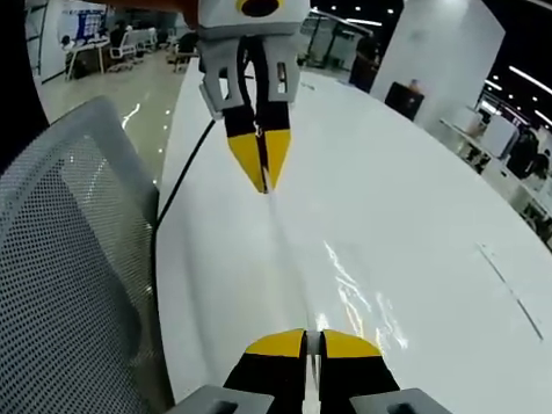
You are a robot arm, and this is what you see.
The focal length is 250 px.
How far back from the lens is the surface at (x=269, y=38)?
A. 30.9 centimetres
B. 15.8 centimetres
B

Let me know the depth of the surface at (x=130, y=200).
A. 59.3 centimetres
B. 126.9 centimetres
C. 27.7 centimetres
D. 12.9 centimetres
C

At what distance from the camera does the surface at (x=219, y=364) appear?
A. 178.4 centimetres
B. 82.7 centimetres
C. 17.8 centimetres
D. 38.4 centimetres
C

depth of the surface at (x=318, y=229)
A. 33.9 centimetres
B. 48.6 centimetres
A

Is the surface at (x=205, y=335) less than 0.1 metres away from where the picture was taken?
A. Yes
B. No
B

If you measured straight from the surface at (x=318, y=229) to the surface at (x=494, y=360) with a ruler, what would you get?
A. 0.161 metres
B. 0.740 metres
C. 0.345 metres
C

